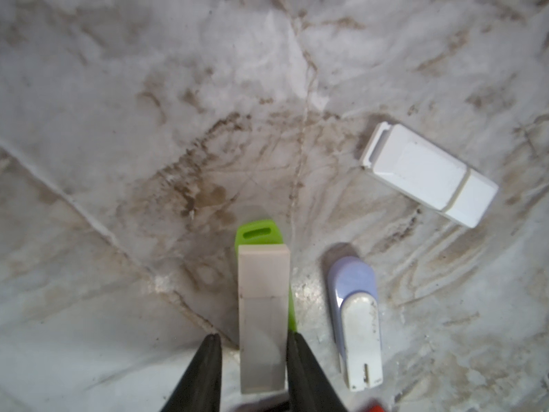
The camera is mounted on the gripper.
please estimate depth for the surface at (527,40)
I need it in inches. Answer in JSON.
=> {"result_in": 4}
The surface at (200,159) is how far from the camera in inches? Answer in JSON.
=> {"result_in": 3}
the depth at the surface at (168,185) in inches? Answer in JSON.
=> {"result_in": 3}
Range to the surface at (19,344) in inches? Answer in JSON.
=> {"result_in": 3}
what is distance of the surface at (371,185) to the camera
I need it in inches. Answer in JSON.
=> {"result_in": 4}
